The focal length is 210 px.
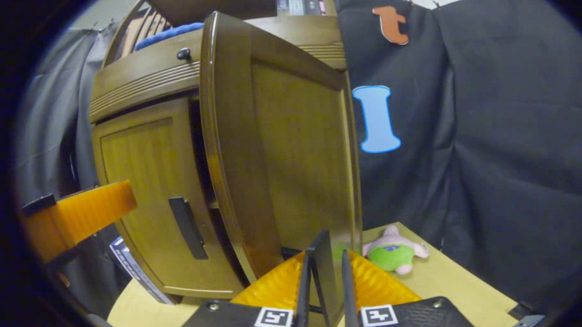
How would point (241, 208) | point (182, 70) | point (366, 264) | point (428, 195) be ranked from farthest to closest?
point (428, 195), point (182, 70), point (241, 208), point (366, 264)

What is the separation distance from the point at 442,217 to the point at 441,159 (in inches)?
15.09

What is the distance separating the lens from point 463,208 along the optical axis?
2.476 ft

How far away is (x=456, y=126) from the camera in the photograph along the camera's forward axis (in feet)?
2.377

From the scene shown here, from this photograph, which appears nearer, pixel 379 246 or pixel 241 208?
pixel 241 208

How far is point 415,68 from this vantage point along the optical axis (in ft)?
2.308

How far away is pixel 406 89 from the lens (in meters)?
0.722

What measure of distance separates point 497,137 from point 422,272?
2.208 feet

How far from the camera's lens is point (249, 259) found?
0.138 meters

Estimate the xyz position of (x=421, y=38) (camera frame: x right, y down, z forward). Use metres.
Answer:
(0.606, -0.727, 0.675)

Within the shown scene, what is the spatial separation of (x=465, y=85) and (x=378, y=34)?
484 millimetres

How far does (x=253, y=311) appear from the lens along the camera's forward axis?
63mm

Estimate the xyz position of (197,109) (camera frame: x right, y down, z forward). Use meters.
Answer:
(-0.167, -0.106, 0.323)

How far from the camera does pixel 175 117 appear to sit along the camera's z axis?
12.17 inches

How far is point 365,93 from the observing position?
718mm

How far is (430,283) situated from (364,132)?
65.1cm

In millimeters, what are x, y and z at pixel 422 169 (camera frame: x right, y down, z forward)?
(596, 31, 796)

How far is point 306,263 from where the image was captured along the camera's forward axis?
115 millimetres

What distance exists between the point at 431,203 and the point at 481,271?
57.8cm

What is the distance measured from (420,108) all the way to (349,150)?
64.4 cm

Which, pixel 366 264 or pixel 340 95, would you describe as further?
pixel 340 95

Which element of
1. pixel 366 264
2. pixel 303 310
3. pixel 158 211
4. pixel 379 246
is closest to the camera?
pixel 303 310
